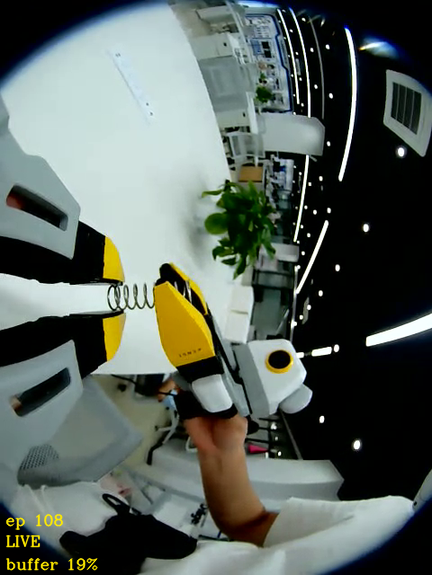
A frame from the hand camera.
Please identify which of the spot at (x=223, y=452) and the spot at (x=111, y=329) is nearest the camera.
the spot at (x=111, y=329)
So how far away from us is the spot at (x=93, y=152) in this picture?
roughly 22.1 centimeters
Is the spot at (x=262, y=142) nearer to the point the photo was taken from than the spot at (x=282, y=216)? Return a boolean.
true
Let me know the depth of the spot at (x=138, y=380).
roughly 103.2 centimeters
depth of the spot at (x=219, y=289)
roughly 115.2 centimeters
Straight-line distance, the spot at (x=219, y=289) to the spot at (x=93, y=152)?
roughly 99.3 centimeters
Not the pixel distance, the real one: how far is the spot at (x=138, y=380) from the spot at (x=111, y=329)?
roughly 115.2 centimeters
